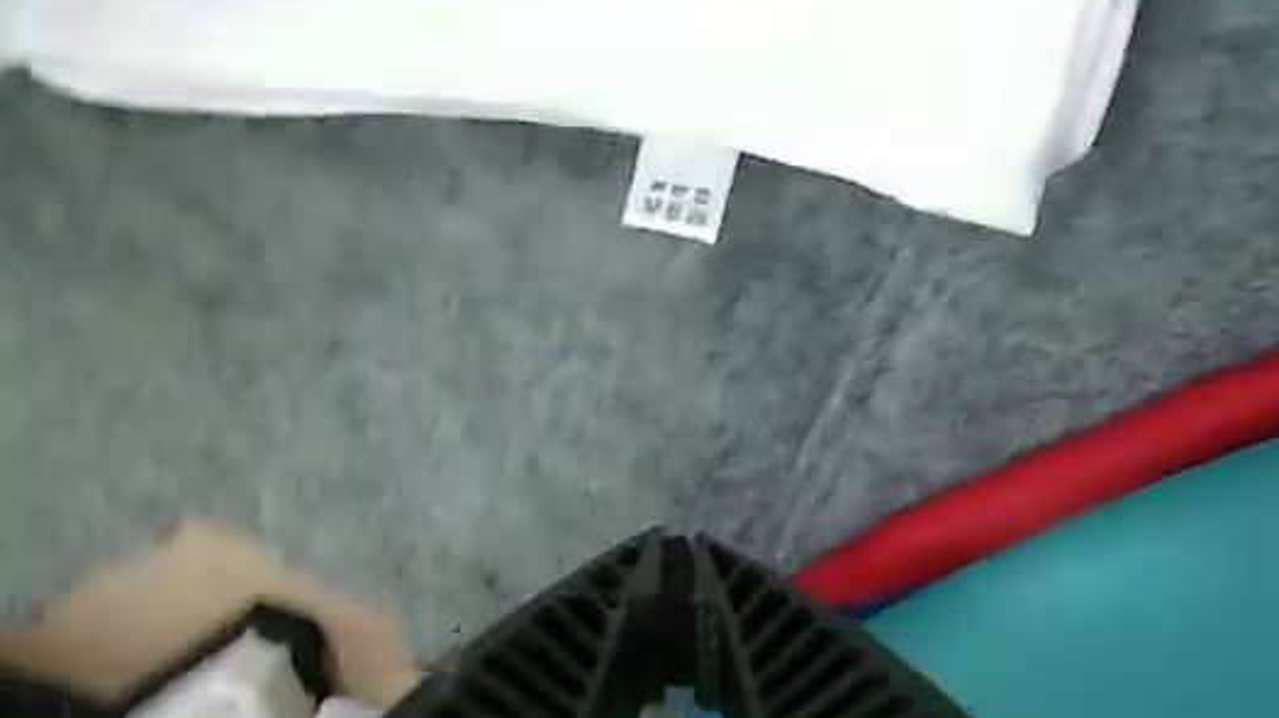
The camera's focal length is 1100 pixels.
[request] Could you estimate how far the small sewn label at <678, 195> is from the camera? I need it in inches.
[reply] 7.2 in
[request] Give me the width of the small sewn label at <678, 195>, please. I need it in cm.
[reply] 1.6 cm
